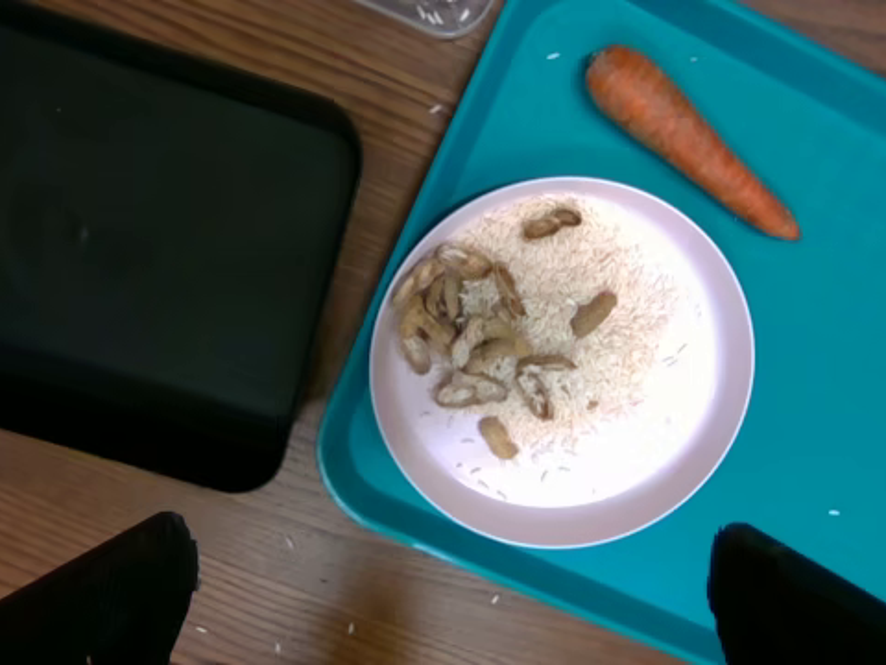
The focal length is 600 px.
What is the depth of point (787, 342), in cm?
30.9
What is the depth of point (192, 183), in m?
0.291
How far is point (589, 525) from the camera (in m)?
0.315
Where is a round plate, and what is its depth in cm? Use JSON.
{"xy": [429, 433], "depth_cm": 31.3}
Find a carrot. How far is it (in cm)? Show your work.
Location: (639, 98)
Edges: (595, 54), (779, 238)
Size in the image = √((779 - 595)² + (238 - 54)²) = 260 px
Physical size ≈ 12.3 cm
Distance = focal length · physical size / size in the image = 600 · 12.3 / 260 = 28.4 cm
